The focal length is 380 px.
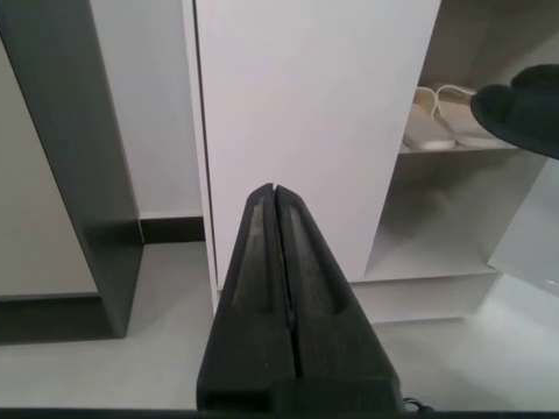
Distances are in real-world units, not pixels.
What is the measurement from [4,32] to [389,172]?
1.648 feet

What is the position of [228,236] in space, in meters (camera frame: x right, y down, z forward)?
(-0.087, 0.047, 0.633)

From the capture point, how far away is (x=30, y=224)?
52.0 cm

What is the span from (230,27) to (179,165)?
0.442 metres

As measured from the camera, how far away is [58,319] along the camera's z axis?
70.3 centimetres

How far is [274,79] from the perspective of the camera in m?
0.464

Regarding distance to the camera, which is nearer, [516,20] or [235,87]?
[235,87]

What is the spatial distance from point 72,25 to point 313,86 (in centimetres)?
37.8

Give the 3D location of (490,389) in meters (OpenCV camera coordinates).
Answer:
(0.380, 0.326, 0.715)

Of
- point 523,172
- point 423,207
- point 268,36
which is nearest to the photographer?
point 268,36

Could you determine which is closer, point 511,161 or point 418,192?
point 511,161

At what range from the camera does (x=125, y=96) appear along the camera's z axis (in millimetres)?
715

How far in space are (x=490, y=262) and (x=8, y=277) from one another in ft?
2.738

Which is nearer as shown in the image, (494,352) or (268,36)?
(268,36)

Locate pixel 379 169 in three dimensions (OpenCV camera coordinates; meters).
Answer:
(0.139, -0.056, 0.556)

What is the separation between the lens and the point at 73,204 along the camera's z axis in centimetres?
52.1

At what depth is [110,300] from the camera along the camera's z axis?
0.649m

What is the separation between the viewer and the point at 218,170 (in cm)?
55.3

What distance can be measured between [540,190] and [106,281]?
2.369 feet

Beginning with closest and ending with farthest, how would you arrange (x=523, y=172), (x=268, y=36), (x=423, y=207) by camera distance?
(x=268, y=36) → (x=523, y=172) → (x=423, y=207)

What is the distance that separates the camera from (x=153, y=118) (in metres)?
0.749

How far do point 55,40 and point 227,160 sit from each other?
281 mm

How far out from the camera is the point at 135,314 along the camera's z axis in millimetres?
759
